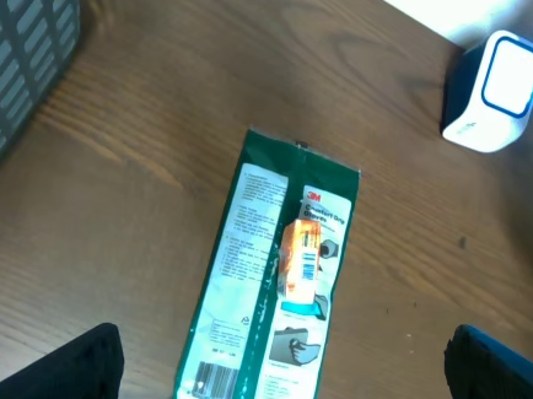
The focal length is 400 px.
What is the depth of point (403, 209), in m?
0.475
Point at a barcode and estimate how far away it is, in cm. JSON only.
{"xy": [214, 382], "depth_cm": 35.5}
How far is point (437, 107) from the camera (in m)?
0.524
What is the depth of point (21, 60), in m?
0.259
